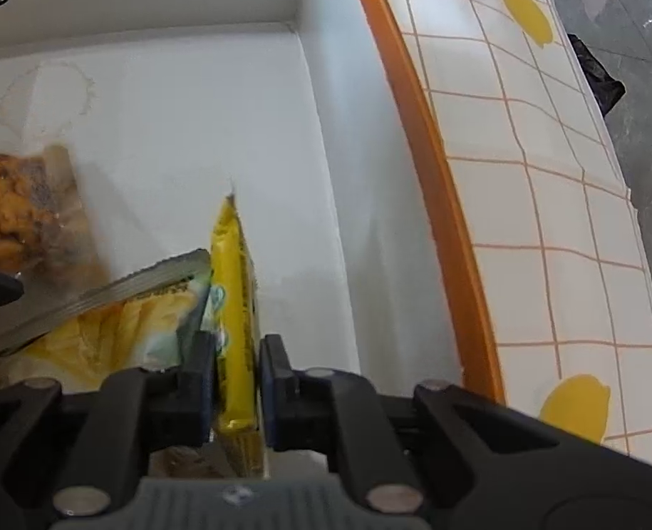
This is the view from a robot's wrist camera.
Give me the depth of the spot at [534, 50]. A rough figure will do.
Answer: About 34 cm.
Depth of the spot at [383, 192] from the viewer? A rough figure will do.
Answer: I'd estimate 18 cm.
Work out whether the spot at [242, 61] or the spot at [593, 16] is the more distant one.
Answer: The spot at [593, 16], it's more distant.
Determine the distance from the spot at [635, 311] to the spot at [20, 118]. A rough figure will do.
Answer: approx 36 cm
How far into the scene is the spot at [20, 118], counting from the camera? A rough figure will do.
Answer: It's 24 cm away.
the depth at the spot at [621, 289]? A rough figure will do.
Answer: 27 cm, roughly.
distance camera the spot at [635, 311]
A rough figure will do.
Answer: That's 27 cm.
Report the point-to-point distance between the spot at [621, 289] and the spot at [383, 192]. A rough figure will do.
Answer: About 18 cm.
